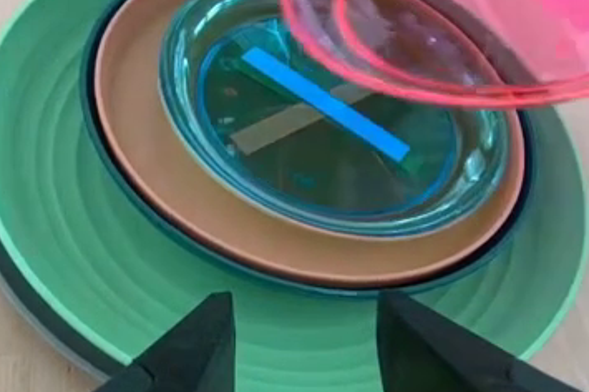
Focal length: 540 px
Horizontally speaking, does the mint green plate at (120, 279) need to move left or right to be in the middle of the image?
Right.
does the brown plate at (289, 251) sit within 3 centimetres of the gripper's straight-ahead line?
Yes.
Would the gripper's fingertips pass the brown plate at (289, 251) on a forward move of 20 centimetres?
Yes.
